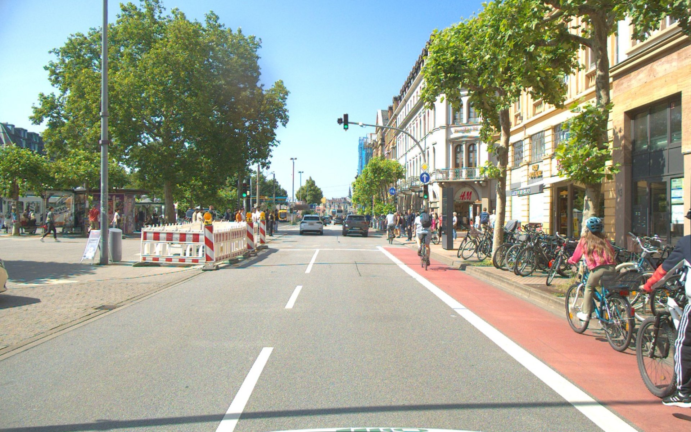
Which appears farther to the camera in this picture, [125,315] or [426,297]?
[426,297]

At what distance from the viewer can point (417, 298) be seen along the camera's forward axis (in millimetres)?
10606

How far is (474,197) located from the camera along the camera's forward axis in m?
54.6

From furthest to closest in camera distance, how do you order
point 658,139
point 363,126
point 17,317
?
point 363,126, point 658,139, point 17,317

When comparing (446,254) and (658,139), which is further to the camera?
(446,254)

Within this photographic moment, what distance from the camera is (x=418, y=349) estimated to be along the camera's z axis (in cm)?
659

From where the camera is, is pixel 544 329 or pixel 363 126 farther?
pixel 363 126

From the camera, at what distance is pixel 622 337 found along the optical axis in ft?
22.8

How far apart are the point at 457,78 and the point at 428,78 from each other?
161cm

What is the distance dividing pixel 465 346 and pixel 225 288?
6.78 meters

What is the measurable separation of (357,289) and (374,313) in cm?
287

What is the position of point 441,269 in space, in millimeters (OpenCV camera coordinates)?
(2621, 1581, 16881)

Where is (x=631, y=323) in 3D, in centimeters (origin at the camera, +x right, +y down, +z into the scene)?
(322, 122, 668)

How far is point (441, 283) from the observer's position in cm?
1340

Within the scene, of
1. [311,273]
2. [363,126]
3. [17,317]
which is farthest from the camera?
[363,126]

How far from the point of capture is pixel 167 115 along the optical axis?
49.6 meters

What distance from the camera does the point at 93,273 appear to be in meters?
15.4

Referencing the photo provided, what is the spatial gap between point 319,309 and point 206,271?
8498 mm

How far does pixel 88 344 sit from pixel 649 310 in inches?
256

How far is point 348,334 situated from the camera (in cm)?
737

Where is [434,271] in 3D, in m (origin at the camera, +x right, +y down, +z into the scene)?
(2.34, 1.58, 16.33)

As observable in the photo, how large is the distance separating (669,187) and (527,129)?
12.5 meters

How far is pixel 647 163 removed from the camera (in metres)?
17.7
